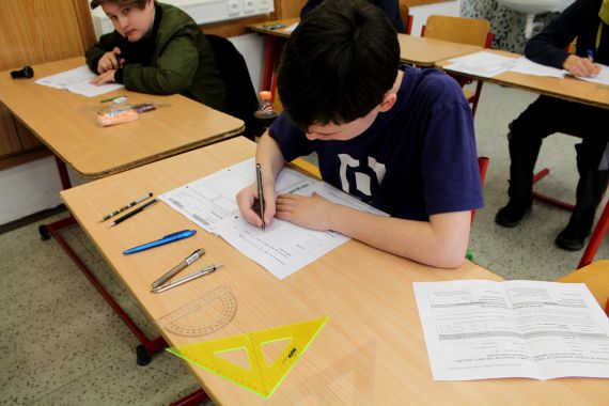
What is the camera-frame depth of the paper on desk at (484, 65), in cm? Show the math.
Edges: (442, 67), (516, 60)
Physical size across the view ≈ 36.1 cm
Apparent size = √((516 − 442)² + (67 − 60)²) = 74 px
Focal length ≈ 460 px
Depth = focal length × physical size ÷ apparent size = 460 × 36.1 ÷ 74 = 224.4 cm
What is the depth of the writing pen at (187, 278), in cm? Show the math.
Edges: (152, 292), (221, 265)
Physical size across the view ≈ 13.3 cm
Apparent size = √((221 − 152)² + (292 − 265)²) = 74 px
Depth = focal length × physical size ÷ apparent size = 460 × 13.3 ÷ 74 = 82.7 cm
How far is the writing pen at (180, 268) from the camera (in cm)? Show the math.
Edges: (150, 289), (204, 249)
Physical size across the view ≈ 12.5 cm
Apparent size = √((204 − 150)² + (289 − 249)²) = 67 px
Depth = focal length × physical size ÷ apparent size = 460 × 12.5 ÷ 67 = 85.8 cm
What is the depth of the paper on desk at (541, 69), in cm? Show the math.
Edges: (514, 64), (566, 74)
Physical size across the view ≈ 24.9 cm
Apparent size = √((566 − 514)² + (74 − 64)²) = 53 px
Depth = focal length × physical size ÷ apparent size = 460 × 24.9 ÷ 53 = 216.1 cm
